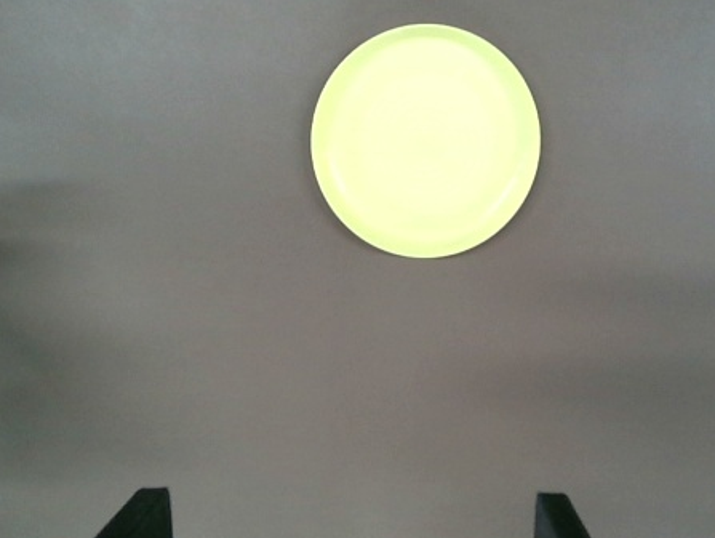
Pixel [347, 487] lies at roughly 58.8 centimeters from the camera.
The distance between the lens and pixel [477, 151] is 50.5 centimeters.
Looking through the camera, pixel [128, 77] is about 52.3 centimeters away.
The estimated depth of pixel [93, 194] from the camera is 54.7 centimeters.
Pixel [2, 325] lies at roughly 58.2 centimeters from the camera.
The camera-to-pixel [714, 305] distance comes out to 51.9 centimeters.
